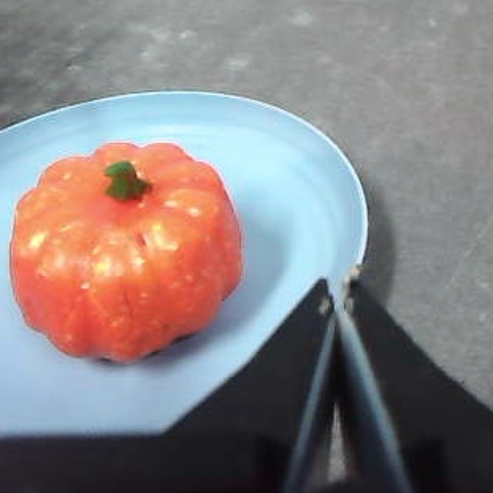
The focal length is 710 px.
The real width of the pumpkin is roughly 3 in.
